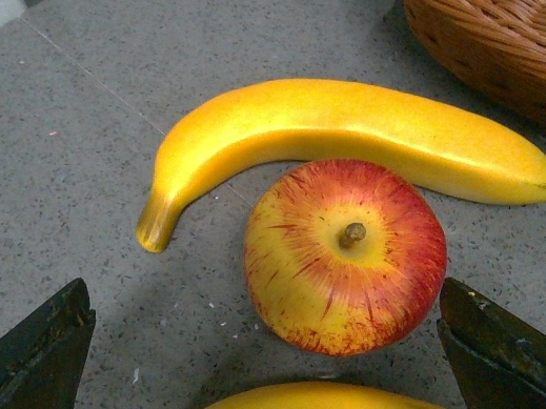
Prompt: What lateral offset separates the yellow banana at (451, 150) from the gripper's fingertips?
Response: Right by 9.5 centimetres

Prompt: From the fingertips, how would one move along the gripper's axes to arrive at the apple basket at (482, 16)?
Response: Right by 10.6 centimetres / up by 4.7 centimetres / forward by 11.8 centimetres

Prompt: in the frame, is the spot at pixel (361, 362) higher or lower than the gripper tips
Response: Lower

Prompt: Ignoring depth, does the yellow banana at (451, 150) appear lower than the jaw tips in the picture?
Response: No

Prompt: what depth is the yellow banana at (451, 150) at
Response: 18.6 centimetres

